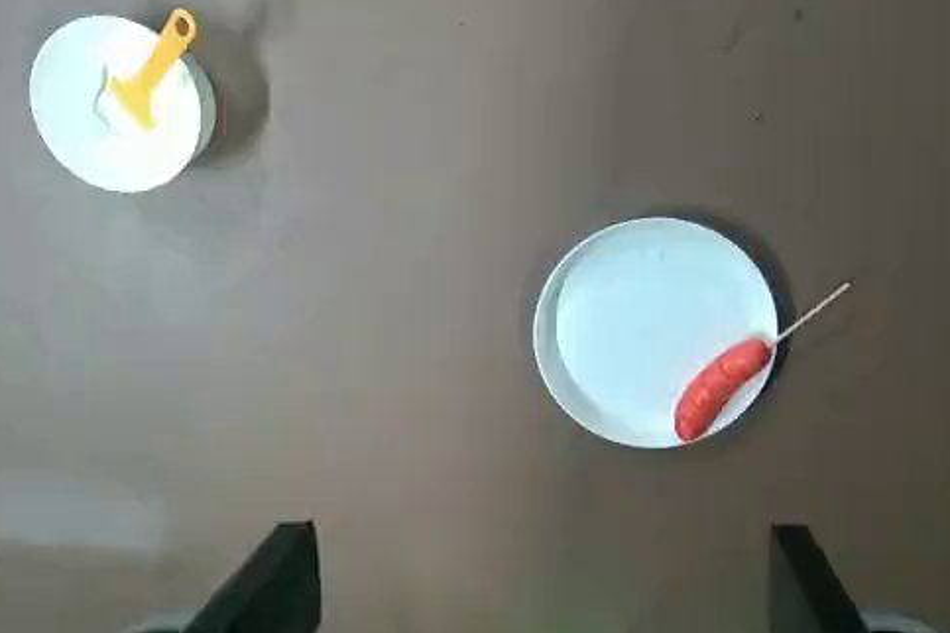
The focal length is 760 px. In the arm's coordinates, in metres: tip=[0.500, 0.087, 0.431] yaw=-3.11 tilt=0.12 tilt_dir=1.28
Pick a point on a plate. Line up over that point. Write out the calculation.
Plate: pixel (652, 295)
Going straight down, the gripper lands at: (602, 208)
Gap right in the image ~ 0.038 m
Gap up in the image ~ -0.066 m
Image right, in the arm's axes = (cos(yaw), sin(yaw)) = (cos(-3.11), sin(-3.11)) = (-1.000, -0.032)
Image up, in the arm's axes = (-sin(yaw), cos(yaw)) = (0.032, -1.000)
Move = gap right * image right + gap up * image up = 0.038 * (-1.000, -0.032) + (-0.066) * (0.032, -1.000) = (-0.040, 0.065) m
Goal = tip + move = (0.500, 0.087) + (-0.040, 0.065) = (0.460, 0.152) m
Length of the move = sqrt((-0.040)**2 + 0.065**2) = 0.076 m
Lined up already (within 0.02 m)? 0.076 >= 0.02, so no
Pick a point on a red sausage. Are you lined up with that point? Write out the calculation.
Red sausage: pixel (738, 364)
Going straight down, the gripper lands at: (602, 208)
Gap right in the image ~ 0.102 m
Gap up in the image ~ -0.115 m
Image right, in the arm's axes = (cos(yaw), sin(yaw)) = (cos(-3.11), sin(-3.11)) = (-1.000, -0.032)
Image up, in the arm's axes = (-sin(yaw), cos(yaw)) = (0.032, -1.000)
Move = gap right * image right + gap up * image up = 0.102 * (-1.000, -0.032) + (-0.115) * (0.032, -1.000) = (-0.106, 0.112) m
Goal = tip + move = (0.500, 0.087) + (-0.106, 0.112) = (0.394, 0.199) m
Length of the move = sqrt((-0.106)**2 + 0.112**2) = 0.154 m
Lined up (within 0.02 m)? 0.154 >= 0.02, so no
